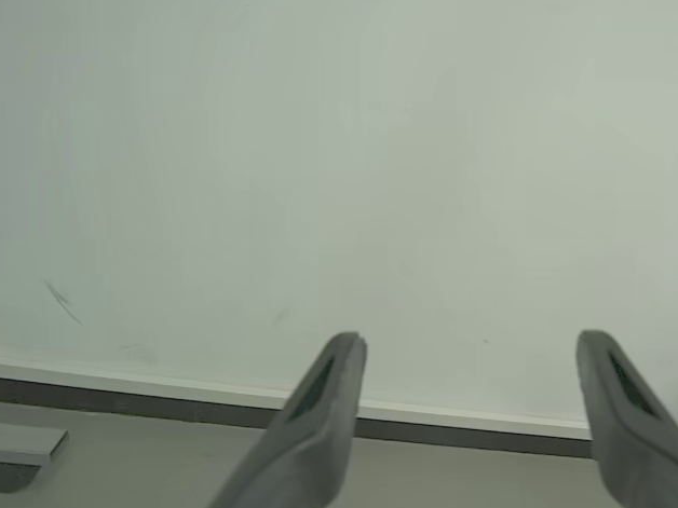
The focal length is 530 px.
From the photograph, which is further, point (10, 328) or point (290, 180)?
point (10, 328)

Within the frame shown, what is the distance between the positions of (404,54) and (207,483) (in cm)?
56.9

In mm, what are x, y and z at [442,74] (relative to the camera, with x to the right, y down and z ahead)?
(110, -191, 568)

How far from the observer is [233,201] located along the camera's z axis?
652 millimetres

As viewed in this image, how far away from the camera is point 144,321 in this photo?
732 millimetres

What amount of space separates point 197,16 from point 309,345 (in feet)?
1.301

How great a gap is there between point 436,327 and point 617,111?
0.346 m

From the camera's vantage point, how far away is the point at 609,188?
590 millimetres

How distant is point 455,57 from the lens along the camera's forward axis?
1.835 feet

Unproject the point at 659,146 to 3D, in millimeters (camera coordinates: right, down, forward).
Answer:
(370, -131, 563)

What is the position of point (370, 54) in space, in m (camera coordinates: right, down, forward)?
(0.036, -0.207, 0.571)

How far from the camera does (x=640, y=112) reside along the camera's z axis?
55.2cm

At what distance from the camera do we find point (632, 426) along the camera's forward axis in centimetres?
7.0

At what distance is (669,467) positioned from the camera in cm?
6.2

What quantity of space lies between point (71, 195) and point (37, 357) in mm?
244

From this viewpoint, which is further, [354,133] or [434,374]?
[434,374]

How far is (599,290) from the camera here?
644mm

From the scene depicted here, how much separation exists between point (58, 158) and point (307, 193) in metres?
0.268

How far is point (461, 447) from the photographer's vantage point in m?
0.772

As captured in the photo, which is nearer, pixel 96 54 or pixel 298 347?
pixel 96 54

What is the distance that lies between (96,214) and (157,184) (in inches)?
3.26
